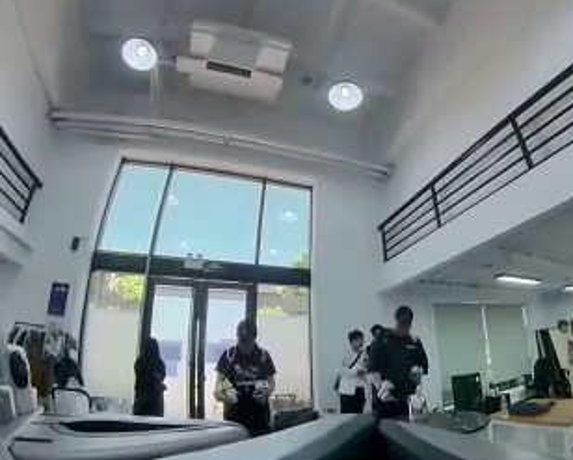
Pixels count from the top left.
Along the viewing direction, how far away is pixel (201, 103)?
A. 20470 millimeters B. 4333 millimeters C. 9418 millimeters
B. 4333 millimeters
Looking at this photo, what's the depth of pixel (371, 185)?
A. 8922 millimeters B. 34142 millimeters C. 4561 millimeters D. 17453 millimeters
C. 4561 millimeters
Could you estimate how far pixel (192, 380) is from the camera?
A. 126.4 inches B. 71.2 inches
A. 126.4 inches
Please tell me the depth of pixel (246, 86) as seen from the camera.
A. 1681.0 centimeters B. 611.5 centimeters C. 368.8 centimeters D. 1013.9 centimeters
C. 368.8 centimeters
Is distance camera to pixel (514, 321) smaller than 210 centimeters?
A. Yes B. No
B. No
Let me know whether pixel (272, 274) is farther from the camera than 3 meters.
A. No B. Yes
B. Yes
